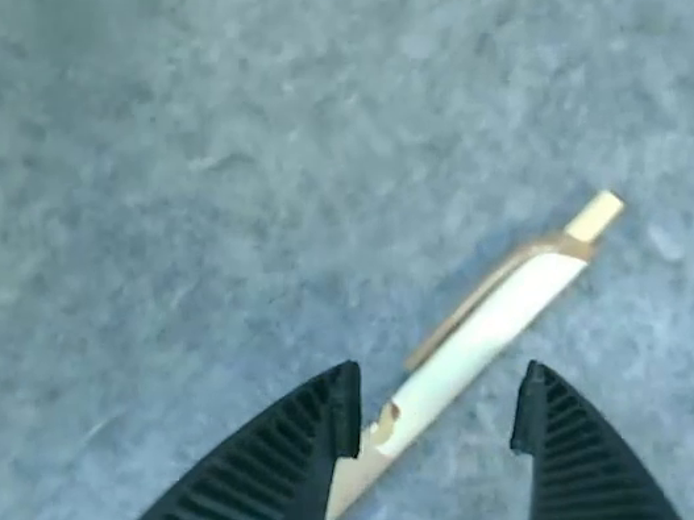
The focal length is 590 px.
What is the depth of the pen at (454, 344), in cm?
13.3
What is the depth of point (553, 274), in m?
0.13
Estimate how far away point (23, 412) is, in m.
0.18
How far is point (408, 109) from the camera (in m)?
0.13
